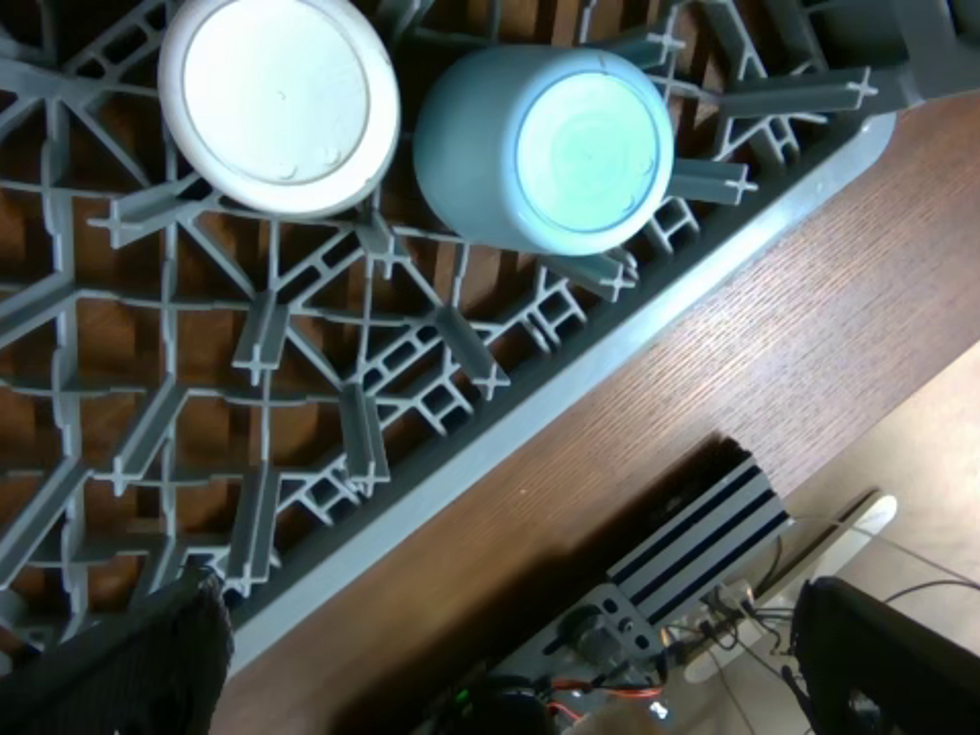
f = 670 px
[request] how far do the fingers have to go forward to get to the light-blue cup at (544,133)
(in meters) Number only.
[reply] 0.122
[request] What is the two-direction offset between the gripper axis and the light-blue cup at (544,133)? (in meters) Number only. Use signs: + is right and down.
[reply] 0.008, -0.054
